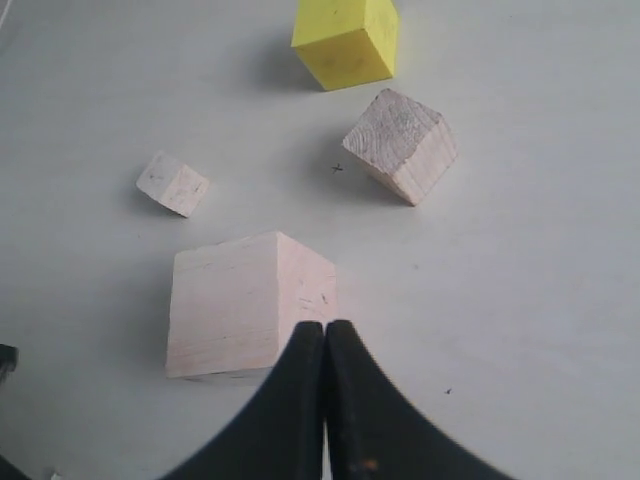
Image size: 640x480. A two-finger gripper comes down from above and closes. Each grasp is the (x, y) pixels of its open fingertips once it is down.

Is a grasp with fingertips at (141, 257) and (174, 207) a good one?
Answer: No

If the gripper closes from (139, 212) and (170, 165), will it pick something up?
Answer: No

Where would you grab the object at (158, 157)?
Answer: [[165, 213], [197, 161]]

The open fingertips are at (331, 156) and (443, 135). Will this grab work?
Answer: No

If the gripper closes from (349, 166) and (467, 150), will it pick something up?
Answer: Yes

